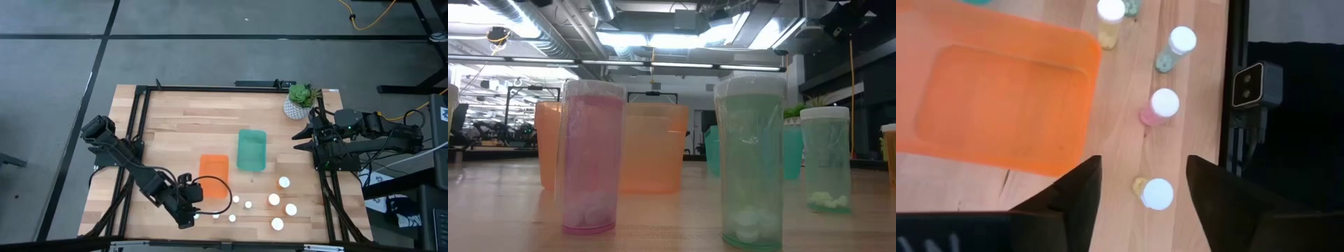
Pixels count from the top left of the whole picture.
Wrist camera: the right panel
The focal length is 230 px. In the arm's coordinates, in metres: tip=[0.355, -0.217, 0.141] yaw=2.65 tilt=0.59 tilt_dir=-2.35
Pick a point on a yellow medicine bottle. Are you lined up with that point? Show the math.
Yellow medicine bottle: pixel (1156, 194)
Where the gripper would land: (1106, 173)
Error right in the picture ≈ 0.036 m
Error up in the picture ≈ -0.018 m
Picture right, in the arm's axes = (cos(yaw), sin(yaw)) = (cos(2.65), sin(2.65)) = (-0.882, 0.472)
Picture up, in the arm's axes = (-sin(yaw), cos(yaw)) = (-0.472, -0.882)
Move = error right × picture right + error up × picture up = 0.036 × (-0.882, 0.472) + (-0.018) × (-0.472, -0.882) = (-0.023, 0.033) m
New position = tip + move = (0.355, -0.217) + (-0.023, 0.033) = (0.332, -0.184) m
Length of the move = √((-0.023)² + 0.033²) = 0.040 m
Lined up (within 0.02 m)? 0.040 ≥ 0.02, so no
